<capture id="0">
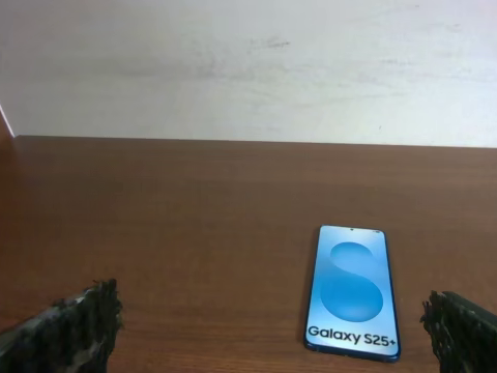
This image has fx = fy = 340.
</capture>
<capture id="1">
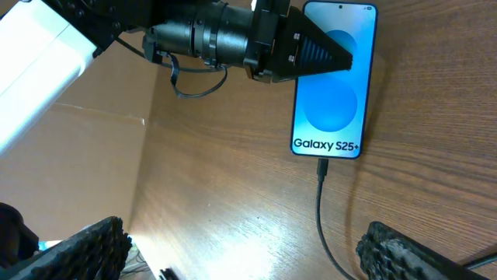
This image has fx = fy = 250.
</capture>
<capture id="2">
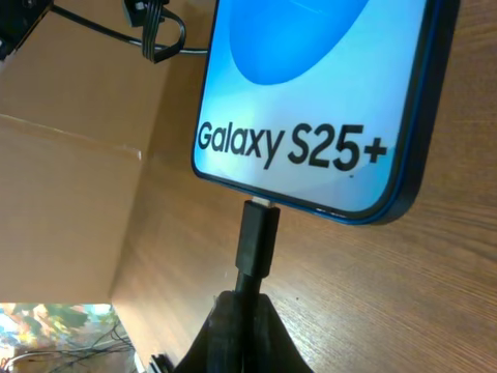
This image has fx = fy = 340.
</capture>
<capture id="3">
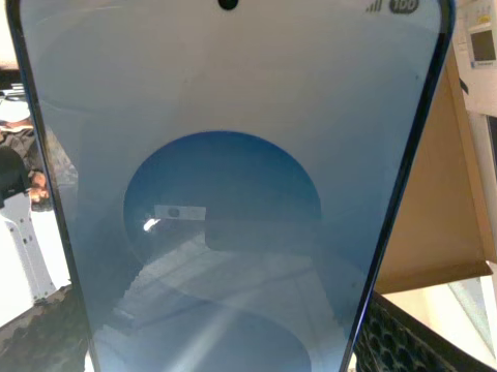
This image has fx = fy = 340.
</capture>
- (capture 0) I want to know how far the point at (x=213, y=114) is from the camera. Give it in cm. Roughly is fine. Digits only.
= 63
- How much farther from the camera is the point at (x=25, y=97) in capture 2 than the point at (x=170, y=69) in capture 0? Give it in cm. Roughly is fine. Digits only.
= 11
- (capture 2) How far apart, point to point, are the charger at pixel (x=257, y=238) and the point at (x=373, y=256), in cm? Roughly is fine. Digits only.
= 25
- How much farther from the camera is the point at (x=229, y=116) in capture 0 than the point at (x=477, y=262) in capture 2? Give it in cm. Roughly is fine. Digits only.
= 38
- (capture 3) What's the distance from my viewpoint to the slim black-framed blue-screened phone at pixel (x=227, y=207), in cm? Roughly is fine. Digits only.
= 7
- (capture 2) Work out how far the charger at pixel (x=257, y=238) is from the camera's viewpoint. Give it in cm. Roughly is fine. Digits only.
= 9
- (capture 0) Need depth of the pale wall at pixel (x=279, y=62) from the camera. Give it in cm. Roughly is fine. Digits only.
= 56
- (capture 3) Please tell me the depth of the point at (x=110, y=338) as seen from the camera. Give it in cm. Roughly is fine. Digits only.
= 9
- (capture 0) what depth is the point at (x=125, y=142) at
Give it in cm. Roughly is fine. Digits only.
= 66
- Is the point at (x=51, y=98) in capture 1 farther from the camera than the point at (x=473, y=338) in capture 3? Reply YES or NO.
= NO
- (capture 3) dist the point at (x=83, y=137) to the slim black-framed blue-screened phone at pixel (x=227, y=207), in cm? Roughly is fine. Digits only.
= 3
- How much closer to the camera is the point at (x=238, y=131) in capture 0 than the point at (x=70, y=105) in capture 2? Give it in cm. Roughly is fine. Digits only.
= 12
